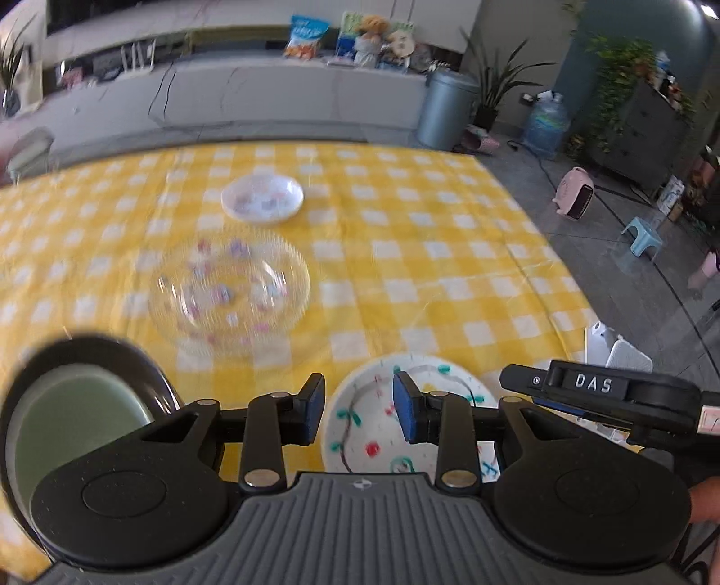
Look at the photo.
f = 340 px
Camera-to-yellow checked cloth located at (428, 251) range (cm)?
37.1 cm

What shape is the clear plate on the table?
The clear plate is round.

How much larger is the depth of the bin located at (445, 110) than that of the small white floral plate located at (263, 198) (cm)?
99.3 cm

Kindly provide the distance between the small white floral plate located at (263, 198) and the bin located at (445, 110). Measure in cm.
136.3 cm

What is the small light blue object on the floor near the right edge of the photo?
A small stool

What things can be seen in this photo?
There are plates, a dark round container and a checked tablecloth on a table, with a bin, potted plants, a large water bottle and a small stool behind it.

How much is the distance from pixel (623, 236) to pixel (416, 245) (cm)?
184.5 cm

